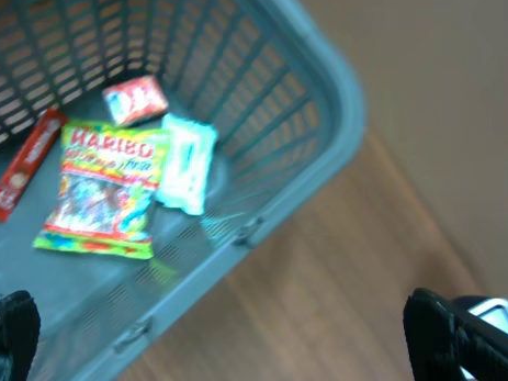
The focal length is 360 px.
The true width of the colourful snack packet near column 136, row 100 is 0.076 metres.
